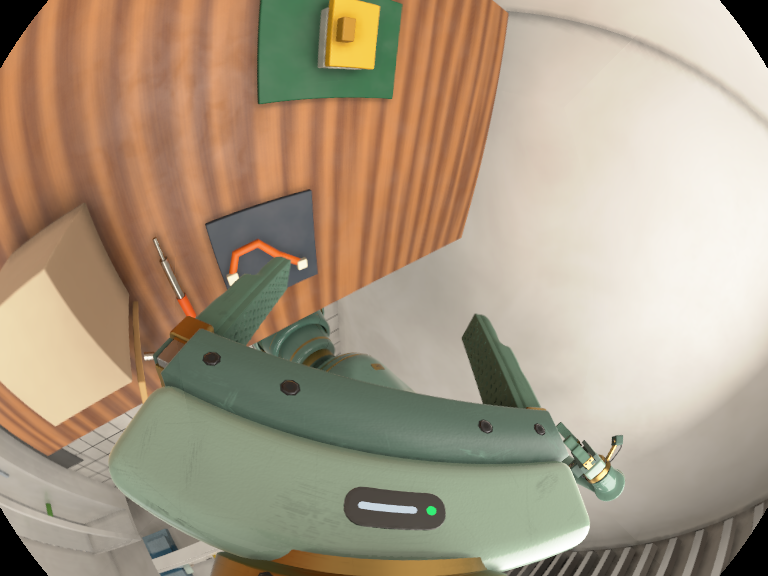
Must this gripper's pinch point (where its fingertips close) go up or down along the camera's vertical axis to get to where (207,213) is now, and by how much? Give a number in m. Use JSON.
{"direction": "up", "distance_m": 0.096}

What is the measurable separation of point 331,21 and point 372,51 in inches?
2.59

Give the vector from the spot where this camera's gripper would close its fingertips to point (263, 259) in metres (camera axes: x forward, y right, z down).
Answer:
(0.194, -0.168, -0.048)

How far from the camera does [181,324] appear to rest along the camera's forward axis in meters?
0.07

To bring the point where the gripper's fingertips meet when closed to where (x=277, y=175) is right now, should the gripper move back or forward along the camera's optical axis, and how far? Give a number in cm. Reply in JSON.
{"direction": "forward", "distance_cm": 14.5}

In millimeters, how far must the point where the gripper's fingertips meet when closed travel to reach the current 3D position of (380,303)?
1323

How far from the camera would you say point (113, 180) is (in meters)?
0.15

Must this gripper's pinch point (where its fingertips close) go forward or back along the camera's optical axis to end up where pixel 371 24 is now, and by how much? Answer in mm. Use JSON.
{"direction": "forward", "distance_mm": 47}

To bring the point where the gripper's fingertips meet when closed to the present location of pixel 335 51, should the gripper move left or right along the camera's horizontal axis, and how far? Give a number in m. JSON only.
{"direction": "left", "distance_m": 0.051}

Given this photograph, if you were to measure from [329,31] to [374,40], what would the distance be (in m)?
0.06

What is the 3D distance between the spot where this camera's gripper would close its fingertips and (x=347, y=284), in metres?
0.38

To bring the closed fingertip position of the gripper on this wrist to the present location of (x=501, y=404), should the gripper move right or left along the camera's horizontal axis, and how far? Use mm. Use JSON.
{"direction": "right", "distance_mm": 52}

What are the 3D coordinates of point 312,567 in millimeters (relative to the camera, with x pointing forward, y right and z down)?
(22, -10, 40)

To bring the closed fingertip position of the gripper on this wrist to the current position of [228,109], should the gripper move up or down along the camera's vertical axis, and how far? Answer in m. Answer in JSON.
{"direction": "up", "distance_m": 0.199}

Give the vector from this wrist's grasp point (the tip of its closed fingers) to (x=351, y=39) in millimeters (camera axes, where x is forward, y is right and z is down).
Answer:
(39, -33, -269)

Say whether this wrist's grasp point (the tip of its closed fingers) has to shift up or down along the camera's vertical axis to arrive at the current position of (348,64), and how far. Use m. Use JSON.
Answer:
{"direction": "up", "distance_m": 0.258}

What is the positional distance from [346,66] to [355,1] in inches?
3.40

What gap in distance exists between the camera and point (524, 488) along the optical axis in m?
0.04

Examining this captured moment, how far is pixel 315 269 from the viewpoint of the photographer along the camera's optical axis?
0.43m

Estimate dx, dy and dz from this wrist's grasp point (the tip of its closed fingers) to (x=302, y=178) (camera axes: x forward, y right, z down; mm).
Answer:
(173, -108, -155)
